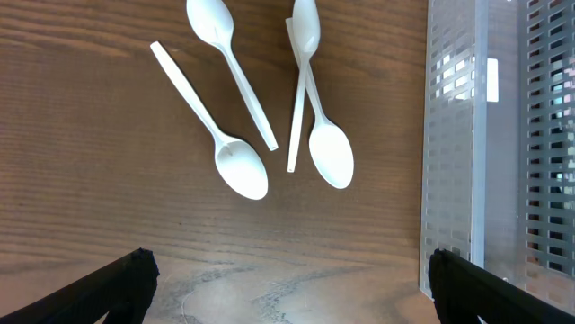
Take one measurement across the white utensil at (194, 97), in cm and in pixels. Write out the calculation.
True size ~ 16.9 cm
Endpoints: (157, 41), (261, 198)
Size in pixels = sqrt((261 - 157)**2 + (198 - 41)**2) = 188 px
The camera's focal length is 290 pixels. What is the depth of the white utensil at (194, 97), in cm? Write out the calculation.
Depth = focal length * true size / size in pixels = 290 * 16.9 / 188 = 26.1 cm
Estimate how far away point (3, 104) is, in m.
0.24
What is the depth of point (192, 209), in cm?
25.8
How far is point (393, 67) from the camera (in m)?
0.29
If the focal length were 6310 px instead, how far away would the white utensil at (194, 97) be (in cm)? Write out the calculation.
Depth = focal length * true size / size in pixels = 6310 * 16.9 / 188 = 567.2 cm
